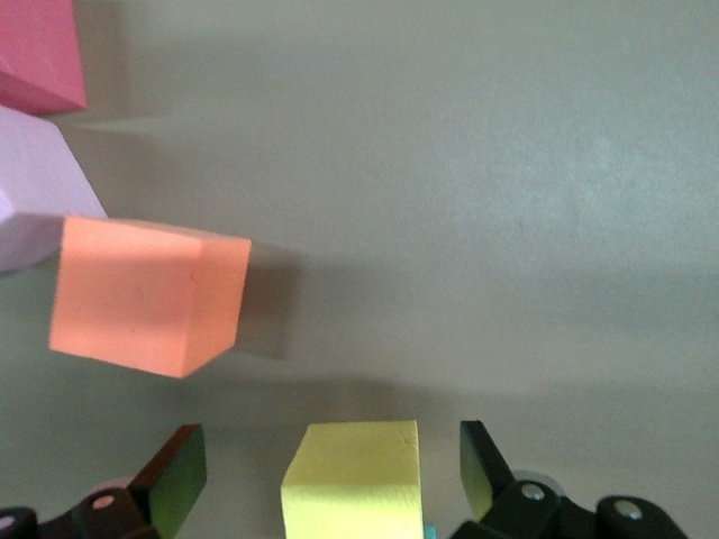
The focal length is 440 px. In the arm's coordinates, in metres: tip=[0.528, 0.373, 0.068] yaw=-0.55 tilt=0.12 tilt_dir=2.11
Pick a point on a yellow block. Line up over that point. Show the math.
Yellow block: at (354, 477)
Going straight down, the gripper lands at: (354, 372)
Gap right in the picture ≈ 0.006 m
Gap up in the picture ≈ -0.027 m
Picture right, in the arm's axes = (cos(yaw), sin(yaw)) = (cos(-0.55), sin(-0.55)) = (0.853, -0.523)
Picture up, in the arm's axes = (-sin(yaw), cos(yaw)) = (0.523, 0.853)
Move = gap right × picture right + gap up × picture up = 0.006 × (0.853, -0.523) + (-0.027) × (0.523, 0.853) = (-0.009, -0.026) m
Target = tip + move = (0.528, 0.373) + (-0.009, -0.026) = (0.519, 0.347) m
Length of the move = √((-0.009)² + (-0.026)²) = 0.028 m
Already lined up (within 0.02 m)? 0.028 ≥ 0.02, so no
